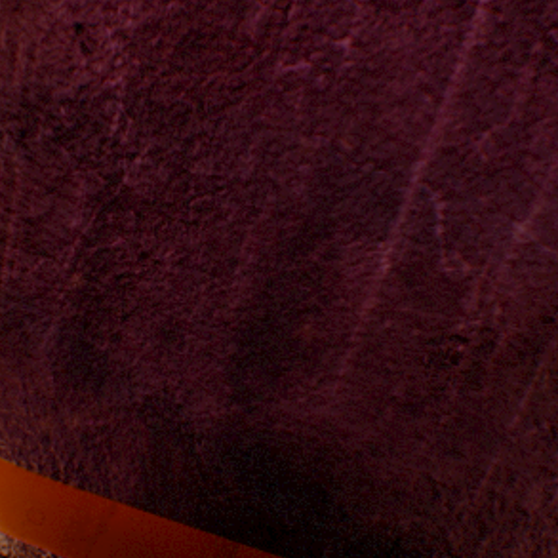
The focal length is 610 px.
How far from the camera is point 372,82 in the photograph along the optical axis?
5.52 feet

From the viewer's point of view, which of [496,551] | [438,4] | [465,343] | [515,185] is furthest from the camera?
[496,551]

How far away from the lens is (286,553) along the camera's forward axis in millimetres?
2087

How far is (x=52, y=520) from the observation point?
2094 millimetres

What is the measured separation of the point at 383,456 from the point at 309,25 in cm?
128

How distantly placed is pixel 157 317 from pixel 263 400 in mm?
430

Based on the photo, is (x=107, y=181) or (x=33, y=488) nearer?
(x=107, y=181)

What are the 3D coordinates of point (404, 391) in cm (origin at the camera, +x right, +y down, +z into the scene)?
(36, 34, 191)

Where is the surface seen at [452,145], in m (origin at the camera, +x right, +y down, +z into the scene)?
(0.44, -0.35, 1.72)

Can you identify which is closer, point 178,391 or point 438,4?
point 438,4

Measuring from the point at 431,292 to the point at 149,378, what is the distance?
35.2 inches

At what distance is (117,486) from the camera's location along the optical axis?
2.04m

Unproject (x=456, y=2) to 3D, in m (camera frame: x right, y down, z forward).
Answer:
(0.42, -0.68, 1.63)

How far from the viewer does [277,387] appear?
1.92 m

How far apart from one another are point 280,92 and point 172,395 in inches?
38.6

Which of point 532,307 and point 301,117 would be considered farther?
point 532,307

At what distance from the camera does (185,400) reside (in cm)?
195

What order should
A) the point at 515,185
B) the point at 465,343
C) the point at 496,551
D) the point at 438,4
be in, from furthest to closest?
1. the point at 496,551
2. the point at 465,343
3. the point at 515,185
4. the point at 438,4

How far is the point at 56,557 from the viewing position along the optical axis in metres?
2.15

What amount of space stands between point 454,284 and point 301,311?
0.43 meters

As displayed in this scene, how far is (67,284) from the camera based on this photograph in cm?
186

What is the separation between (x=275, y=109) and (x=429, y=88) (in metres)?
0.39

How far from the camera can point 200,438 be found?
198 cm
